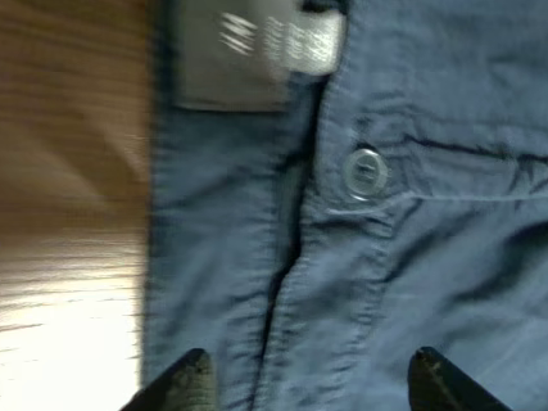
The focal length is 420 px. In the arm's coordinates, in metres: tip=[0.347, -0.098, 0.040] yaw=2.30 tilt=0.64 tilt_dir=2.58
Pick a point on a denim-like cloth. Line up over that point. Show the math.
Denim-like cloth: at (528, 96)
Where the gripper would land: (218, 289)
Error right in the picture: about 0.164 m
Error up in the picture: about 0.062 m
Picture right, in the arm's axes = (cos(yaw), sin(yaw)) = (cos(2.30), sin(2.30)) = (-0.666, 0.746)
Picture up, in the arm's axes = (-sin(yaw), cos(yaw)) = (-0.746, -0.666)
Move = error right * picture right + error up * picture up = 0.164 * (-0.666, 0.746) + 0.062 * (-0.746, -0.666) = (-0.155, 0.081) m
Target = tip + move = (0.347, -0.098) + (-0.155, 0.081) = (0.192, -0.017) m
Distance to move = sqrt((-0.155)^2 + 0.081^2) = 0.175 m
Lined up already (within 0.02 m)? 0.175 >= 0.02, so no
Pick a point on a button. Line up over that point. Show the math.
Button: at (365, 167)
Where the gripper would land: (218, 289)
Error right in the picture: about 0.058 m
Error up in the picture: about 0.035 m
Picture right, in the arm's axes = (cos(yaw), sin(yaw)) = (cos(2.30), sin(2.30)) = (-0.666, 0.746)
Picture up, in the arm's axes = (-sin(yaw), cos(yaw)) = (-0.746, -0.666)
Move = error right * picture right + error up * picture up = 0.058 * (-0.666, 0.746) + 0.035 * (-0.746, -0.666) = (-0.065, 0.020) m
Target = tip + move = (0.347, -0.098) + (-0.065, 0.020) = (0.282, -0.078) m
Distance to move = sqrt((-0.065)^2 + 0.020^2) = 0.068 m
Lined up already (within 0.02 m)? 0.068 >= 0.02, so no
